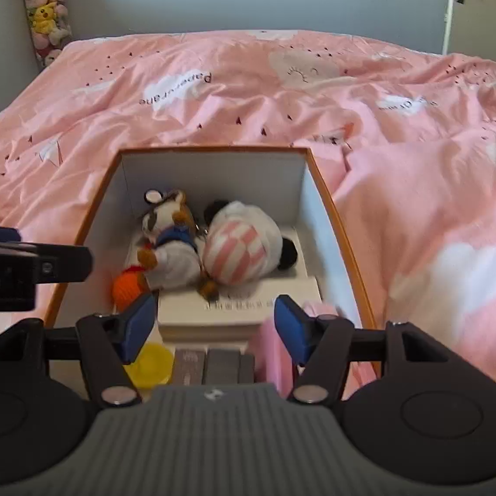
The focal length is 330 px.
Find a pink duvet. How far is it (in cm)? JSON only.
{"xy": [447, 176], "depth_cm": 33.0}
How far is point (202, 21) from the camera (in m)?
1.685
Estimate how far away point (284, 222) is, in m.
0.417
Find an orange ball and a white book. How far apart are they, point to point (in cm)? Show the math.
Orange ball: pixel (127, 288), depth ≈ 30.2 cm
White book: pixel (185, 315), depth ≈ 29.5 cm
Difference across the image ≈ 6.1 cm
Depth difference = 30.2 - 29.5 = 0.7 cm
Total distance = sqrt(difference across the image^2 + depth difference^2) = sqrt(6.1^2 + 0.7^2) = 6.1 cm
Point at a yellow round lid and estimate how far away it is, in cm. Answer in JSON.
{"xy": [151, 368], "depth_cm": 26.2}
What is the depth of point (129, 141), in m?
0.529
